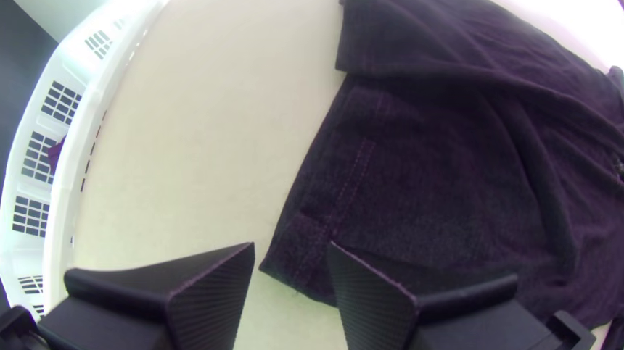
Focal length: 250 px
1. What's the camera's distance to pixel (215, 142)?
16 centimetres
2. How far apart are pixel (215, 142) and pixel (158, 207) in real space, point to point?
6 centimetres
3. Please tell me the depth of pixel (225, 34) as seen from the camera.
20 centimetres
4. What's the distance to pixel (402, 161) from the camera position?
15 centimetres
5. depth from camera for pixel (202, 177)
16 centimetres
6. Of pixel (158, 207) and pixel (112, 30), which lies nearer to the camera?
pixel (158, 207)
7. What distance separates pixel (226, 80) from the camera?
18 centimetres
